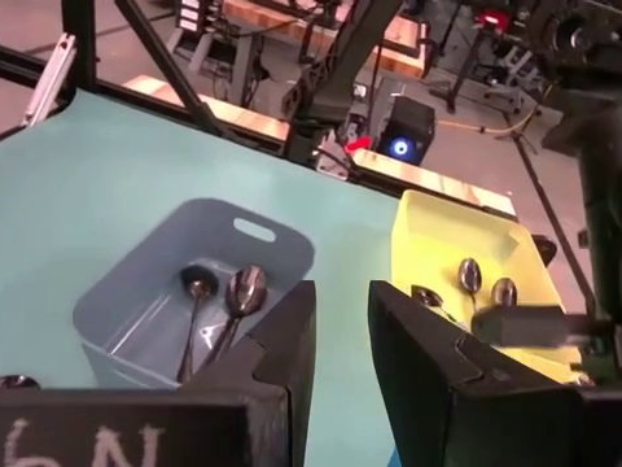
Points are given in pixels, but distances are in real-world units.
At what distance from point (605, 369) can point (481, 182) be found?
2.91 m

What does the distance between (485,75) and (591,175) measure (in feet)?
16.90

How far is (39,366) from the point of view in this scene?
33.5 centimetres

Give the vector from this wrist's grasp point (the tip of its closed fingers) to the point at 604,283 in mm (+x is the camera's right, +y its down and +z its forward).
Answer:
(141, 8, 106)

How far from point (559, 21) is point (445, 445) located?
255 mm

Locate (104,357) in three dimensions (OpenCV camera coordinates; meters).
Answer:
(-0.143, 0.085, 0.289)

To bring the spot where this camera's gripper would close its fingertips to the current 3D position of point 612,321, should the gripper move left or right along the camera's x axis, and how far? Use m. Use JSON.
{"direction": "right", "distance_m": 0.138}

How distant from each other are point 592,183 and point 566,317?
7.8 centimetres

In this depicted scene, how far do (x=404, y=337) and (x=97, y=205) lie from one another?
503mm

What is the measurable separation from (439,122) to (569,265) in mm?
1766

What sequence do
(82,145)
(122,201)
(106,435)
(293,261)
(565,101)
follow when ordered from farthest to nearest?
(82,145), (122,201), (293,261), (565,101), (106,435)

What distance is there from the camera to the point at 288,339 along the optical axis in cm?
7.2

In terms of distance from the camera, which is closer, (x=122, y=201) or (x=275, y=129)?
(x=122, y=201)

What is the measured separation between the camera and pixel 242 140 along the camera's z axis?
0.71 metres

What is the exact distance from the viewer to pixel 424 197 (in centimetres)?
58.6

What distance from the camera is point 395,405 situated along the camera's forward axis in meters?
0.09

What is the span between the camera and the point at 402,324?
82mm

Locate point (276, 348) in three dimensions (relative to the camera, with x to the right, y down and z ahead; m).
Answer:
(-0.006, 0.019, 0.069)

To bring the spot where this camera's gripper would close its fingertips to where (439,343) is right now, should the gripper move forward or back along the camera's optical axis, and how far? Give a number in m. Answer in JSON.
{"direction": "back", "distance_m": 0.036}

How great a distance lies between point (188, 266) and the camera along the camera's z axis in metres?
0.45

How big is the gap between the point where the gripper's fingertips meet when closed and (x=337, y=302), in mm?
376

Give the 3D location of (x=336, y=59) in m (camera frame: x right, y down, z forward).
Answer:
(0.033, -0.226, 0.542)

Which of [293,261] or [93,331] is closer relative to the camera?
[93,331]

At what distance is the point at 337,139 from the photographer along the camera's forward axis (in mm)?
711

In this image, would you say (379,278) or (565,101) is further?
(379,278)

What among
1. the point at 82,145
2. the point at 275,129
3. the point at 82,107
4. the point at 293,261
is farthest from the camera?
the point at 275,129

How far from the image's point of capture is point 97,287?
319 mm
